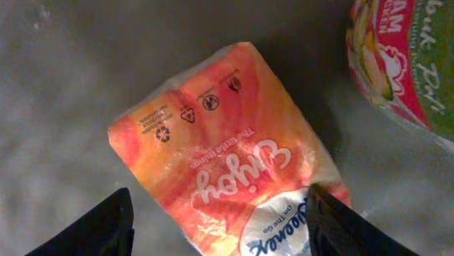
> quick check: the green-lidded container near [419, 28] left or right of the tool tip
Right
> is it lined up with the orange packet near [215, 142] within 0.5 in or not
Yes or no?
No
